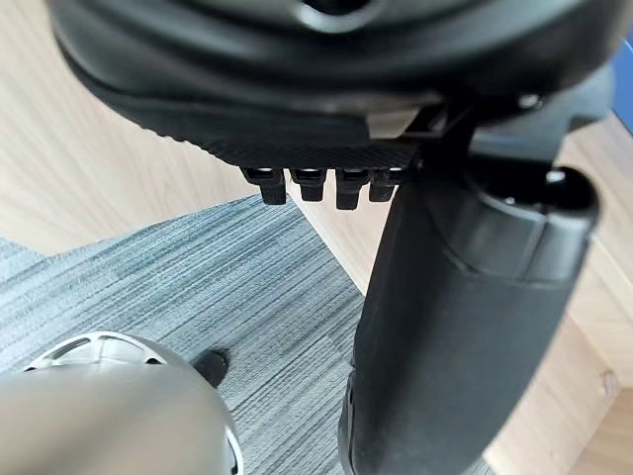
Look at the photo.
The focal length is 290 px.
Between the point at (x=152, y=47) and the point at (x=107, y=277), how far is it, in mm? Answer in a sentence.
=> Taking depth into account, the point at (x=107, y=277) and the point at (x=152, y=47) are 656 mm apart.
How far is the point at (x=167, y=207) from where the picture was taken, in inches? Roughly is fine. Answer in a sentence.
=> The z-distance from the camera to the point at (x=167, y=207) is 20 in.
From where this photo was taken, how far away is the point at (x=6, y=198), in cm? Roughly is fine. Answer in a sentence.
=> The estimated depth of the point at (x=6, y=198) from the camera is 32 cm.
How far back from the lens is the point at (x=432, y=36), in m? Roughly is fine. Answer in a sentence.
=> From where the picture was taken, the point at (x=432, y=36) is about 0.04 m away.
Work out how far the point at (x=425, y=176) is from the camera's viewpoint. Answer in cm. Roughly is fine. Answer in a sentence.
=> The camera sees the point at (x=425, y=176) at a depth of 5 cm.
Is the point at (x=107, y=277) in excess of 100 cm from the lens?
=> no
